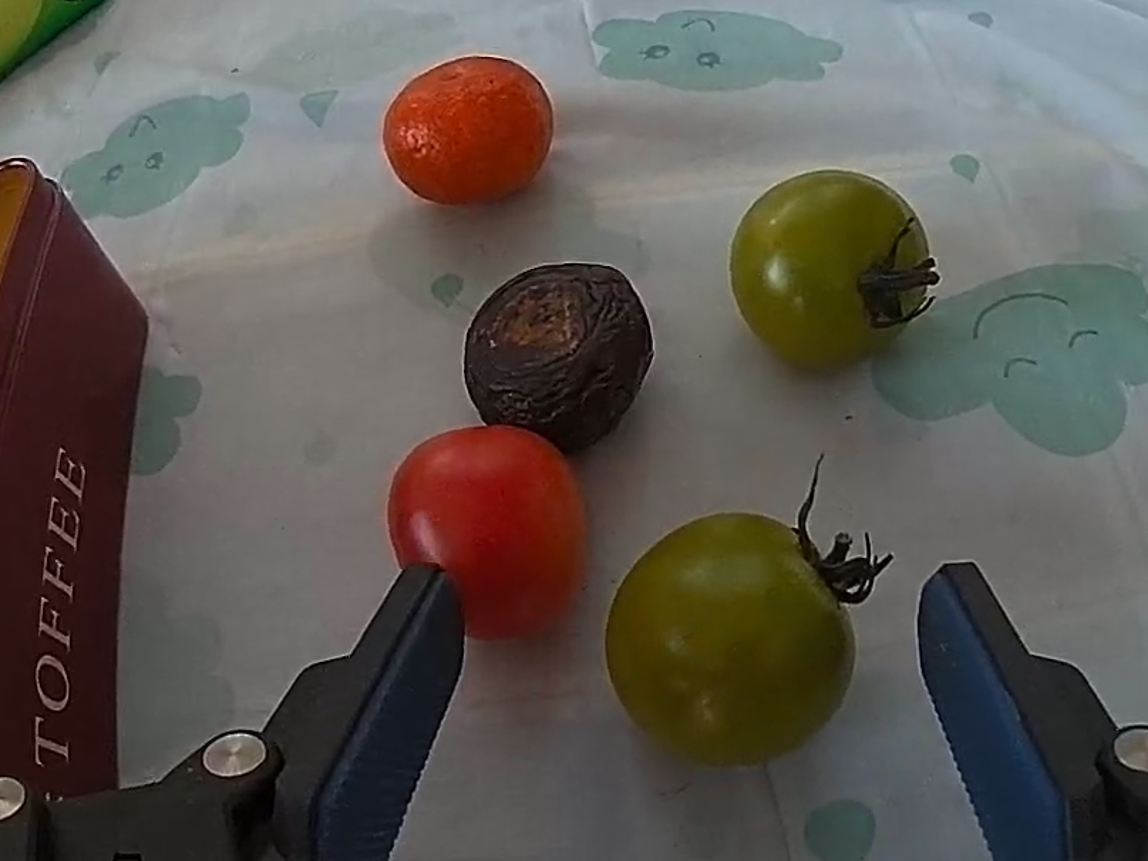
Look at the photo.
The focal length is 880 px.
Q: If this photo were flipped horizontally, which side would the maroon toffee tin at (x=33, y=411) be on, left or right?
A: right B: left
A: A: right
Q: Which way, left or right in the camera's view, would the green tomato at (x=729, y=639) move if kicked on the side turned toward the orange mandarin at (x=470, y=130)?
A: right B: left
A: A: right
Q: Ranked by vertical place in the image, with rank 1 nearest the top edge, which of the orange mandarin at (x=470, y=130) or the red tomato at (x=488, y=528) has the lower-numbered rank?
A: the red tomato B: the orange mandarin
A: B: the orange mandarin
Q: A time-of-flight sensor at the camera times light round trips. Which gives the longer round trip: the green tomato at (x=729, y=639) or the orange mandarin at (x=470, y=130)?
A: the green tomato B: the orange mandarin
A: B: the orange mandarin
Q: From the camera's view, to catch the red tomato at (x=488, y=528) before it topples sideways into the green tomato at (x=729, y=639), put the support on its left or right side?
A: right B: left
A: A: right
